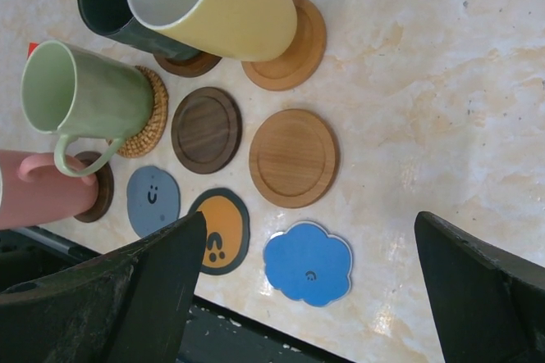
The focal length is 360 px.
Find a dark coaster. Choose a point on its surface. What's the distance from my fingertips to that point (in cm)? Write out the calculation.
Where the fingertips would meet: at (310, 217), depth ≈ 14.9 cm
Dark coaster: at (207, 121), depth ≈ 36.4 cm
Forward = object depth − fingertip depth = 36.4 − 14.9 = 21.5 cm
Right of the fingertips ≈ -11.1 cm
Down from the fingertips ≈ -6.9 cm
Total distance = √(forward² + right² + down²) = √(21.5² + (-11.1)² + (-6.9)²) = 25.2 cm
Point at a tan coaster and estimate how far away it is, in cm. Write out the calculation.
Position in the image: (279, 74)
Edges: (263, 88), (320, 12)
Size in the image = √((320 − 263)² + (88 − 12)²) = 95 px
Physical size ≈ 8.6 cm
Depth = focal length × physical size / size in the image = 360 × 8.6 / 95 = 32.6 cm
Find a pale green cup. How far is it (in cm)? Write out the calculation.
Position in the image: (85, 92)
Edges: (42, 132), (117, 61)
Size in the image = √((117 − 42)² + (132 − 61)²) = 103 px
Physical size ≈ 9.7 cm
Depth = focal length × physical size / size in the image = 360 × 9.7 / 103 = 33.9 cm
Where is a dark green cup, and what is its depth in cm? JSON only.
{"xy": [110, 20], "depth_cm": 31.7}
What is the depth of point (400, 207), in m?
0.29
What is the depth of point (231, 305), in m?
0.35
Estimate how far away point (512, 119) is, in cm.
25.6
